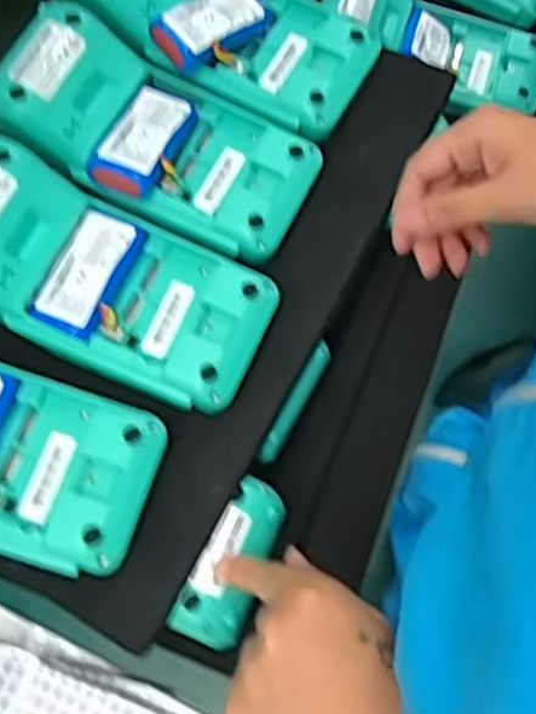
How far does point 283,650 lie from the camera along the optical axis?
0.320 m

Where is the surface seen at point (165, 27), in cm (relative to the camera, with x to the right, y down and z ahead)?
(-5.7, -18.1, 41.3)

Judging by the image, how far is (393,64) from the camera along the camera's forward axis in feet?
1.473

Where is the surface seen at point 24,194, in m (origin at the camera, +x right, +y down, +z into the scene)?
(-0.121, -0.082, 0.389)

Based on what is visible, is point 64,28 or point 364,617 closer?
point 364,617

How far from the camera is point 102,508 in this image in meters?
0.372

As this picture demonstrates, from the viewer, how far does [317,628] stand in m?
0.321

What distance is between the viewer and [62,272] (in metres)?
0.404

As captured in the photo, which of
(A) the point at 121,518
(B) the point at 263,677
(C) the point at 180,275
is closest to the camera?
(B) the point at 263,677

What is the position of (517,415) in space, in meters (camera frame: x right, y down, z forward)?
(0.081, 0.018, 0.258)

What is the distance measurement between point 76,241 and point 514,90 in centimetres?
34.4

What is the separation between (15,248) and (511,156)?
244 mm

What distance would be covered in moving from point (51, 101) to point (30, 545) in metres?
0.216

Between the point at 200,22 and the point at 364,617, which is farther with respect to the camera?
the point at 200,22

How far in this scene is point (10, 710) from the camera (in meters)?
0.506

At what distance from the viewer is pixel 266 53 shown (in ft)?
1.457

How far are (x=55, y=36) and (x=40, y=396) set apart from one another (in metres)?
0.186

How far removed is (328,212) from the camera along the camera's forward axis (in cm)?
42.6

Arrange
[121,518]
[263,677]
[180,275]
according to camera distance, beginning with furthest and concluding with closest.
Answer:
[180,275] → [121,518] → [263,677]

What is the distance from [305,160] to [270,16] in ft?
0.344

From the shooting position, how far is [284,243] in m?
0.419

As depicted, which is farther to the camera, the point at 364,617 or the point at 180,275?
the point at 180,275
